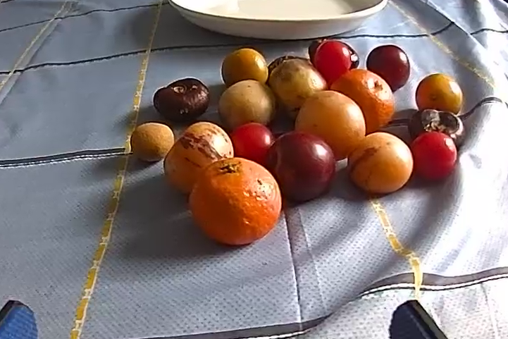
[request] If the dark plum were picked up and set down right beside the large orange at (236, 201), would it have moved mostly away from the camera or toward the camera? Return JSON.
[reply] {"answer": "toward the camera"}
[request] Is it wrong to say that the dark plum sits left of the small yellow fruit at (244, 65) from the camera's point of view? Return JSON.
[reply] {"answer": "yes"}
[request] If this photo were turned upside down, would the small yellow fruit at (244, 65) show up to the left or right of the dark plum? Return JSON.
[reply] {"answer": "right"}
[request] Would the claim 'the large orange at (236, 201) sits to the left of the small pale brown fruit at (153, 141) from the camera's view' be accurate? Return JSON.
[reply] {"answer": "no"}
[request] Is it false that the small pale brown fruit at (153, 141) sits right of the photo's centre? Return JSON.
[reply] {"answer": "yes"}
